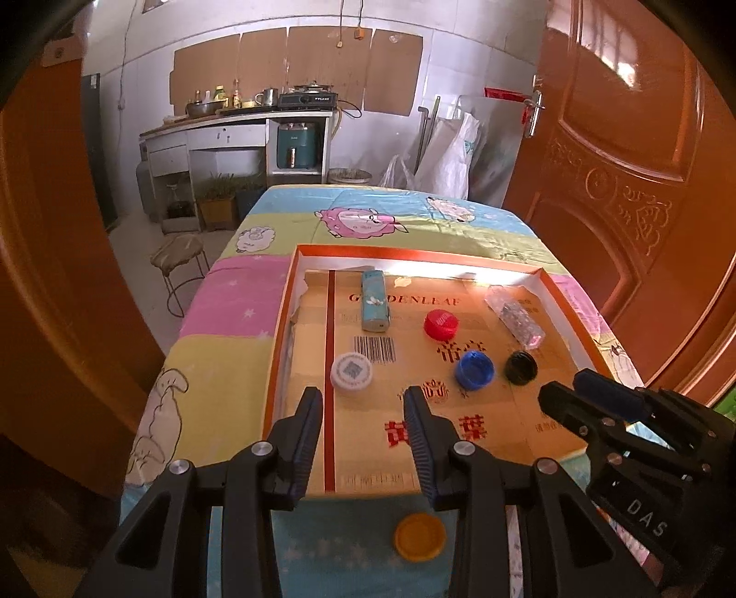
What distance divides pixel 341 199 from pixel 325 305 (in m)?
0.288

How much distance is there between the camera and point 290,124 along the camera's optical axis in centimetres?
127.3

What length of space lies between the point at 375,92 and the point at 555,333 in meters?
1.944

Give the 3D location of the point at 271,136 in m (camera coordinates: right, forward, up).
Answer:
(-0.518, 1.249, 1.021)

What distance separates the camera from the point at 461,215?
473 millimetres

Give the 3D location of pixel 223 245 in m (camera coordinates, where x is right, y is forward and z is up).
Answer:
(-0.834, 1.471, 0.449)

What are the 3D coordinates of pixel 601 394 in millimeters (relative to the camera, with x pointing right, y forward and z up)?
(142, 121, -44)

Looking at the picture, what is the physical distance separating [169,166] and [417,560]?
1.986 metres

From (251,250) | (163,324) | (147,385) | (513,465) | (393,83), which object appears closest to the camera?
(513,465)

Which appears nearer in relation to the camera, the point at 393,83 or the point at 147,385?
the point at 147,385

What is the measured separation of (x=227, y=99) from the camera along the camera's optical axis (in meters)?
1.290

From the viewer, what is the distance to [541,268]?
1.002ft

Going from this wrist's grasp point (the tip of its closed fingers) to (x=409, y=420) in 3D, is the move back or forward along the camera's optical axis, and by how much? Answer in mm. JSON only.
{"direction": "back", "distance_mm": 25}

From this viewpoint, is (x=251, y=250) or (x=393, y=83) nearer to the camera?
(x=251, y=250)

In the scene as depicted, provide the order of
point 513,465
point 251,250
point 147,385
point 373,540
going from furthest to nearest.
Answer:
point 251,250, point 147,385, point 373,540, point 513,465

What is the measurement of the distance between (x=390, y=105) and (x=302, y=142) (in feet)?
2.324

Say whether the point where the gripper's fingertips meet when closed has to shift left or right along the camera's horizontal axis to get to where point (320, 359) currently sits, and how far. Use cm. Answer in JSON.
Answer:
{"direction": "left", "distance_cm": 3.4}

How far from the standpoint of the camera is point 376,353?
0.720ft

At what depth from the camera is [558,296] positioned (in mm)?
276

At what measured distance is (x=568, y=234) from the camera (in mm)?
627

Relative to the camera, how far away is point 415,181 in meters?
1.435

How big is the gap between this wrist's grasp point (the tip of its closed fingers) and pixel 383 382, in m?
0.074

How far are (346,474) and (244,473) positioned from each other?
0.355 ft

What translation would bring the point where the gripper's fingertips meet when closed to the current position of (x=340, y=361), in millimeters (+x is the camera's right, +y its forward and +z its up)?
(-18, 65, 7)

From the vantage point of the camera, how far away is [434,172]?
49.32 inches

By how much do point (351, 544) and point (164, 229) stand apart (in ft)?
6.988

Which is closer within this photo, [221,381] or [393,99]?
[221,381]
